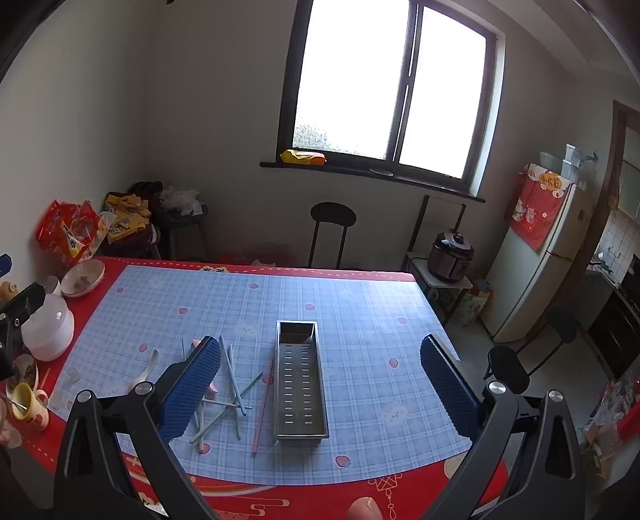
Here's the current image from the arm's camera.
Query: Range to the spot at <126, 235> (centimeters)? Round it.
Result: approximately 80 cm
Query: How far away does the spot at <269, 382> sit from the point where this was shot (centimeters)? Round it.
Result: approximately 47 cm
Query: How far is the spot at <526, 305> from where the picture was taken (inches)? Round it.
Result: approximately 52 in
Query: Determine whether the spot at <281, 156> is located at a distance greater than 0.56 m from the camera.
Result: yes
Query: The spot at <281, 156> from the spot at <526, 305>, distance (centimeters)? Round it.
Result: approximately 198 cm
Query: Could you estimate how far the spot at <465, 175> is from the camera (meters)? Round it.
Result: approximately 1.54 m
